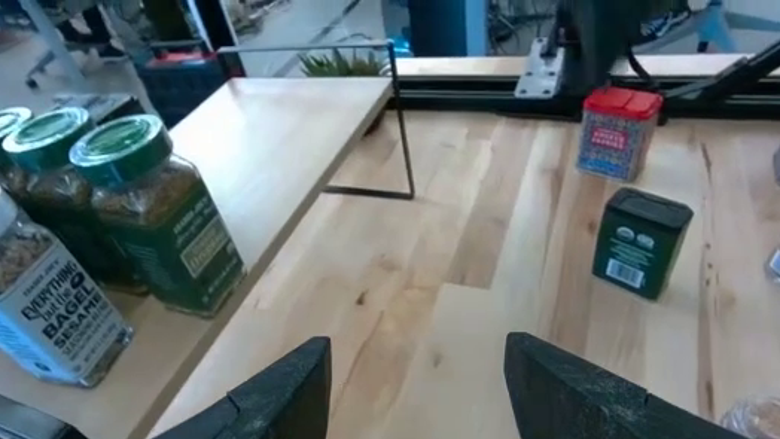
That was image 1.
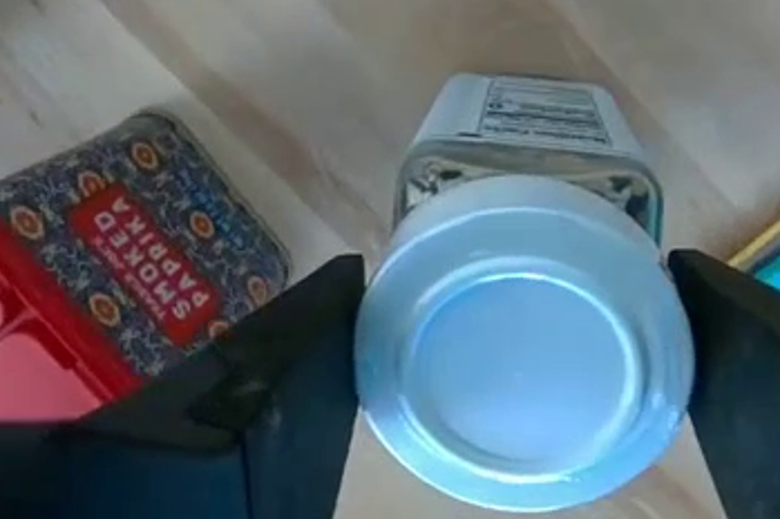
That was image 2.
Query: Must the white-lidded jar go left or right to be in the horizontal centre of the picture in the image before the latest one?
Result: Right.
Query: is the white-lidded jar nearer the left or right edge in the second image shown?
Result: Right.
